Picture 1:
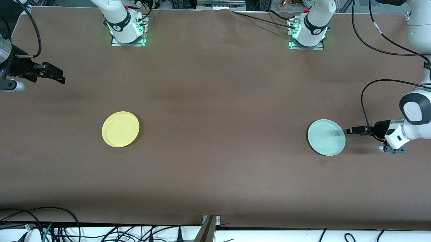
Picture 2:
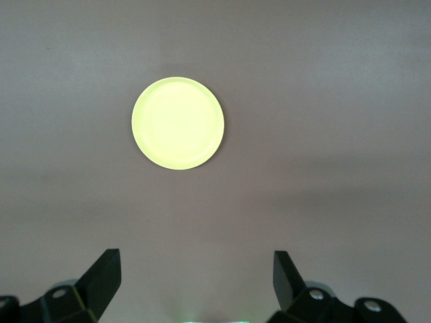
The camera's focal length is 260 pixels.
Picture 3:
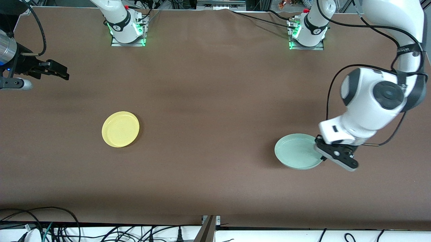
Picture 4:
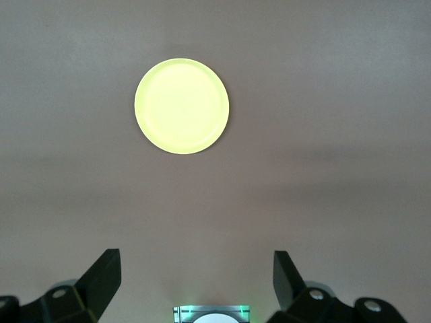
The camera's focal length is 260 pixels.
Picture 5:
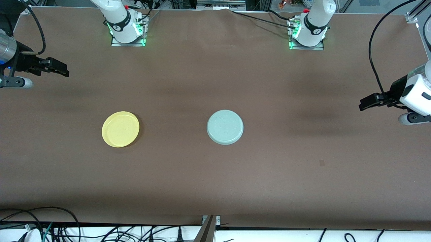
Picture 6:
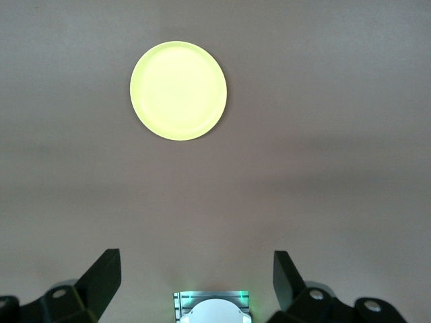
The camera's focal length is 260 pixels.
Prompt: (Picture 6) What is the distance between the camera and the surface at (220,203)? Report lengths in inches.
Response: 23.3 inches.

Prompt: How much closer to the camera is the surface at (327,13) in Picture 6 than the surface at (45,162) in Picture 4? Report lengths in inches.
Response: 3.4 inches.

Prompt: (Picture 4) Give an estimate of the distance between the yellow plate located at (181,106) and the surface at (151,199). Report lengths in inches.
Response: 8.5 inches.

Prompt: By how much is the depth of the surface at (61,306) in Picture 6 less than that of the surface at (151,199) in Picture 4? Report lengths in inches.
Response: 19.0 inches.

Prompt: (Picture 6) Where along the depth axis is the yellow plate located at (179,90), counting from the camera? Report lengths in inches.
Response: 20.1 inches.

